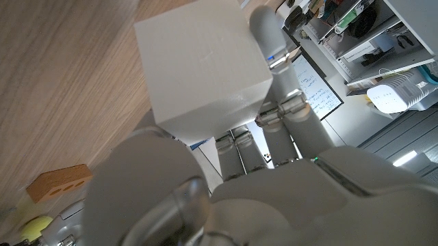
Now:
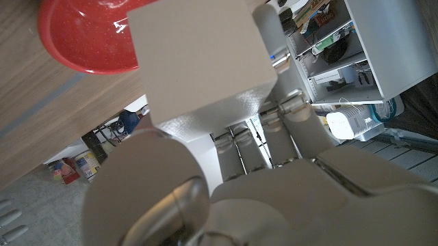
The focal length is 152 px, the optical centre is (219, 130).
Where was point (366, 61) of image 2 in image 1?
[401, 23]
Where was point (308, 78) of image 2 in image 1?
[337, 58]
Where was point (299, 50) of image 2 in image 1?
[320, 34]
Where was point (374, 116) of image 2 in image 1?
[430, 78]
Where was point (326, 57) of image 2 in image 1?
[352, 32]
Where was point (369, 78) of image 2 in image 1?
[412, 39]
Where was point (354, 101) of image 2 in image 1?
[397, 68]
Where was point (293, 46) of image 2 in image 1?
[314, 32]
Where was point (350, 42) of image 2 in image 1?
[378, 8]
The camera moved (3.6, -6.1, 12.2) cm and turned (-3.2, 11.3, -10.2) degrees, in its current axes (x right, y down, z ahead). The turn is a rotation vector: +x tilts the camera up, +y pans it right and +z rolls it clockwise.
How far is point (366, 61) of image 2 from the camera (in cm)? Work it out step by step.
Same point in image 1: (401, 23)
Lens distortion: small, but non-square pixels can throw off triangulation
Estimated depth ≈ 127.5 cm
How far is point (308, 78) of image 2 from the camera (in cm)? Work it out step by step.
Same point in image 1: (337, 58)
Lens distortion: small, but non-square pixels can throw off triangulation
Estimated depth ≈ 200.6 cm
